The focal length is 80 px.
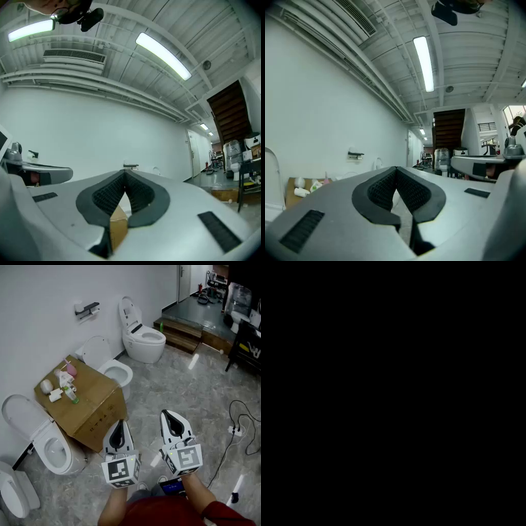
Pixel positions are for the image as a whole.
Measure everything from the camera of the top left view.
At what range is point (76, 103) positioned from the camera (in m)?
1.396

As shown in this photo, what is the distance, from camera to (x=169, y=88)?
196.3 cm

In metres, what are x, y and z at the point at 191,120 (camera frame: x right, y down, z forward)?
(3.104, -0.504, 3.387)

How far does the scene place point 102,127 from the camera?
1.523 metres

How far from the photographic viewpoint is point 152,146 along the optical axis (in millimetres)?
2010

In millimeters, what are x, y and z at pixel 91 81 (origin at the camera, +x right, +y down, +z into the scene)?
(-806, -1033, 1320)

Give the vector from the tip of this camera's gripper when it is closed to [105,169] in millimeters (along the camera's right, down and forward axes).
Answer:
(-442, 670, 1176)

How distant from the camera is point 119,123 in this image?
1.750 metres

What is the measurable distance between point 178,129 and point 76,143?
3.564 meters

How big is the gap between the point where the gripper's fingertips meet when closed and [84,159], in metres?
1.404

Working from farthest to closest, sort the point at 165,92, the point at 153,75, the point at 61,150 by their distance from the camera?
the point at 165,92 → the point at 153,75 → the point at 61,150

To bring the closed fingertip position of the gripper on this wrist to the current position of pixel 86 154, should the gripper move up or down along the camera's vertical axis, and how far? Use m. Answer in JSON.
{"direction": "down", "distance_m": 0.374}

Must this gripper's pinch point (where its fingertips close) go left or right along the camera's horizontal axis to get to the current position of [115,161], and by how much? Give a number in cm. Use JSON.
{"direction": "left", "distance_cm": 27.3}

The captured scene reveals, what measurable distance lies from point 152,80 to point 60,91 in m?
2.283

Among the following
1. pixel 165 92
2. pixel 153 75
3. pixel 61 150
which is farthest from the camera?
pixel 165 92

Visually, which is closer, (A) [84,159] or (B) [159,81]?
(A) [84,159]

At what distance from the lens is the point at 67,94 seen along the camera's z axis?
4.370 feet

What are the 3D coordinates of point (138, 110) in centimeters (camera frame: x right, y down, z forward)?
(23.2, -56.8, 218.9)

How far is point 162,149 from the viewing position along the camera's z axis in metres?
2.158

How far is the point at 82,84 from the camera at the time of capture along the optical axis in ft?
4.599

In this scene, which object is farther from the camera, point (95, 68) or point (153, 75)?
point (153, 75)

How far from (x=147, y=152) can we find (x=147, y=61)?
205.9 centimetres

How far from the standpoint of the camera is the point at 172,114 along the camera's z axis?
2.709 metres

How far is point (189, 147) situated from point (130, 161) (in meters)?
3.177

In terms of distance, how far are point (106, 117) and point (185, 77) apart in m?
1.886

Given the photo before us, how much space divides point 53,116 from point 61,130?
0.348 meters

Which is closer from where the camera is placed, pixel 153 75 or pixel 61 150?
pixel 61 150
